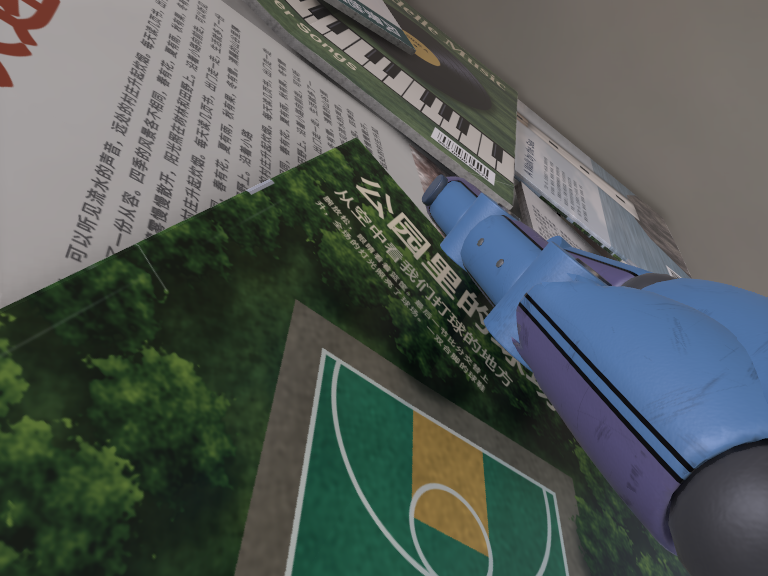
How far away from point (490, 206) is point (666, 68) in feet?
1.596

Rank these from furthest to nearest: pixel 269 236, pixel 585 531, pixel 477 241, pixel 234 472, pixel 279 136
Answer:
pixel 279 136 → pixel 585 531 → pixel 269 236 → pixel 477 241 → pixel 234 472

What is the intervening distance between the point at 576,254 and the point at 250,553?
106 millimetres

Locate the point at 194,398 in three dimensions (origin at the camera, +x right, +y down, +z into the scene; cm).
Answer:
(-3.7, 2.2, 12.9)

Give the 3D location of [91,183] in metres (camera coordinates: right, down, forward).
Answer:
(-0.069, -0.025, 0.154)

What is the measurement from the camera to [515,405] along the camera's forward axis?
0.686 ft

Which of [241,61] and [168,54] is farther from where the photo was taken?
[241,61]

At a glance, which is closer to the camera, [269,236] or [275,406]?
[275,406]

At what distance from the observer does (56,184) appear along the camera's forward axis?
0.146m

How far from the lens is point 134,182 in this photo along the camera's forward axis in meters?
0.165

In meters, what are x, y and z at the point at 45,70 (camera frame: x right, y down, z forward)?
(-0.086, -0.055, 0.167)

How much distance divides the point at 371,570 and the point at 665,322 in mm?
78

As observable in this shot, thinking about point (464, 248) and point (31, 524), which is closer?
point (31, 524)

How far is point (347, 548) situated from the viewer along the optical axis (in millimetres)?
134

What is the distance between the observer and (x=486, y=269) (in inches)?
5.57

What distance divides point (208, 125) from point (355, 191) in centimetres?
5.1

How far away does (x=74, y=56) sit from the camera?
17.9 centimetres

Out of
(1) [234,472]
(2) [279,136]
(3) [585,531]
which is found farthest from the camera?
(2) [279,136]

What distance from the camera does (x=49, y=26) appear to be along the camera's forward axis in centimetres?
17.9

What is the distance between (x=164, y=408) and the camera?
0.123m

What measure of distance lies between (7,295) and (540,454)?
5.96 inches

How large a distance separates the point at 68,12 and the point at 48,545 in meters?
0.155

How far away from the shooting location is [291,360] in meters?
0.153
